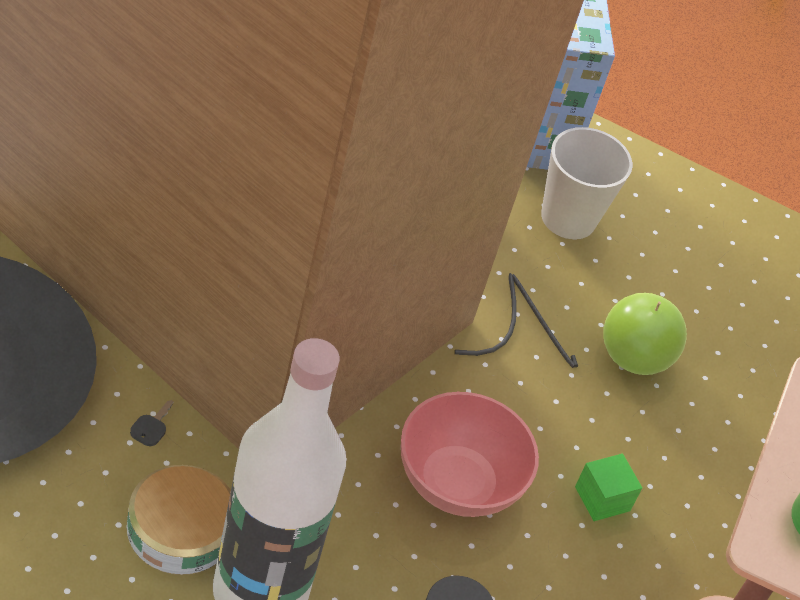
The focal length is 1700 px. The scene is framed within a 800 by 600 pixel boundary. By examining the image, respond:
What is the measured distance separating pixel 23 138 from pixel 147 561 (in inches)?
14.37

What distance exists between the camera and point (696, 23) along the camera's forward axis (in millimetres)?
3048

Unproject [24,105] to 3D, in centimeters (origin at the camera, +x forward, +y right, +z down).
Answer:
(137.6, -30.4, -15.7)

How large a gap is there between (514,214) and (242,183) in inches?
19.31

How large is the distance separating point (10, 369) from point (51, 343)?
1.63 inches

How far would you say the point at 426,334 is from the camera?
147.6 centimetres

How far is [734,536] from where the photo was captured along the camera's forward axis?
1163 mm

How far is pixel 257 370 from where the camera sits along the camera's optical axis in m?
1.332

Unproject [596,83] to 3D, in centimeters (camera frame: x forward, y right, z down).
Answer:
(161.0, 18.6, -20.5)

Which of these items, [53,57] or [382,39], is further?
[53,57]

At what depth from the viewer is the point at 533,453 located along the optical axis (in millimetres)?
1416

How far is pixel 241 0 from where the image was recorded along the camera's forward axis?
110.9cm

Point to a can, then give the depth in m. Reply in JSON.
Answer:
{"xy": [178, 519], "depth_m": 1.323}

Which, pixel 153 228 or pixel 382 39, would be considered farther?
pixel 153 228

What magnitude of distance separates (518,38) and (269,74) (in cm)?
19.6

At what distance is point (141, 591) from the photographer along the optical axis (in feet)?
4.320

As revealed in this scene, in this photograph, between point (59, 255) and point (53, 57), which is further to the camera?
point (59, 255)

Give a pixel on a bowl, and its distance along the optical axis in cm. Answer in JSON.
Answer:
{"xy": [468, 453], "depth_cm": 145.3}

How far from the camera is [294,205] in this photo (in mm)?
1184
